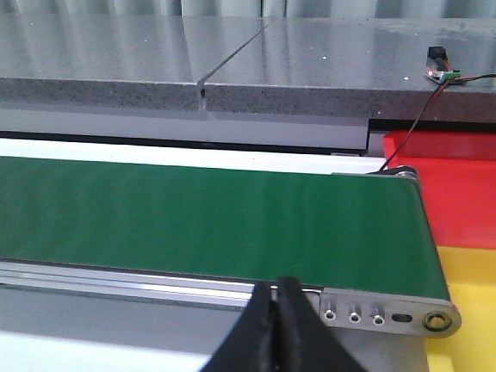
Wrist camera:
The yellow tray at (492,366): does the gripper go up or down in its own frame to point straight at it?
down
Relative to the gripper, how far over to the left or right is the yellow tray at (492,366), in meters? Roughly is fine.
right 0.14 m
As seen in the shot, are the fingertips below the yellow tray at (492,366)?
no
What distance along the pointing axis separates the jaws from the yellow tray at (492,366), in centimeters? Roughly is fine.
about 12 cm
